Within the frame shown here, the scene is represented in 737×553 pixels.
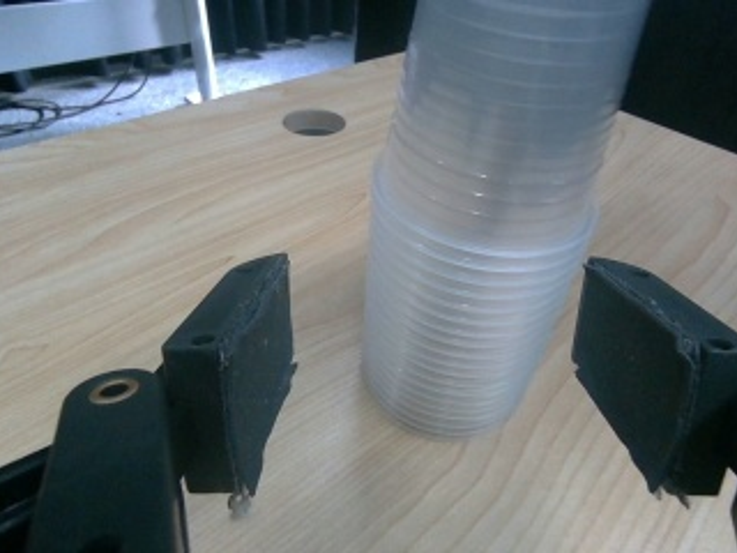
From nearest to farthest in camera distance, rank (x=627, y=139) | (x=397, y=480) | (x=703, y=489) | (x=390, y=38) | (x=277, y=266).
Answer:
(x=703, y=489) → (x=277, y=266) → (x=397, y=480) → (x=627, y=139) → (x=390, y=38)

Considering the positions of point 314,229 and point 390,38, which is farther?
point 390,38

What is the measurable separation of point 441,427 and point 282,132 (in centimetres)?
27.4

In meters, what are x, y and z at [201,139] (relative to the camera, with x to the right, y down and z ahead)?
(-0.120, -0.099, 0.366)

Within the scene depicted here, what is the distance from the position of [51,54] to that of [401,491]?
5.289 ft

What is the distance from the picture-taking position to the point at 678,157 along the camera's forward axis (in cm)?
39.3

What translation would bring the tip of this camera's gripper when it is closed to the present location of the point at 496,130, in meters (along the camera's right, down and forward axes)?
(0.016, -0.042, 0.005)

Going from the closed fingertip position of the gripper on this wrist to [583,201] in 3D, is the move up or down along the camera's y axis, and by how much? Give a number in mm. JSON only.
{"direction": "up", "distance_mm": 29}

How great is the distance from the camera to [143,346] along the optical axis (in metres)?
0.220

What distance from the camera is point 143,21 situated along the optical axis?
1458 mm

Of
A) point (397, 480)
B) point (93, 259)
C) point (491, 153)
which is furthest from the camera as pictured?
point (93, 259)

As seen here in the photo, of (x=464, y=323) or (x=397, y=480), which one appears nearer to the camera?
(x=464, y=323)

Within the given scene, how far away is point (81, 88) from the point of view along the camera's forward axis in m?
1.809

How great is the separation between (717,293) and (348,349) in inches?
8.14

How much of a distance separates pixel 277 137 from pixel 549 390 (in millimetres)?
269

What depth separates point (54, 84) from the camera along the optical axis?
1.825m

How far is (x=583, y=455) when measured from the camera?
0.189m

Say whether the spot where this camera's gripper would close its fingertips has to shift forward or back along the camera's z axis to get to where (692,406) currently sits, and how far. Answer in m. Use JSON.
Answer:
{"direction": "back", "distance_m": 0.043}

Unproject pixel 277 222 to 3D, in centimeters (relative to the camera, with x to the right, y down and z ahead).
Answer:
(-5.3, -3.2, 29.5)

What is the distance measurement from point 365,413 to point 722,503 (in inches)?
5.32

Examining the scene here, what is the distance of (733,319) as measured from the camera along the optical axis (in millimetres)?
252

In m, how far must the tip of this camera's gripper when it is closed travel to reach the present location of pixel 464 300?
0.033

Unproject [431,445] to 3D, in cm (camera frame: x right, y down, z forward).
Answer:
(2.4, 6.4, 18.9)

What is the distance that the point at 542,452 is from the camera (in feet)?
0.618

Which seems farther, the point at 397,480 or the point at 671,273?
the point at 671,273

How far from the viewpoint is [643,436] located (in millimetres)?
80
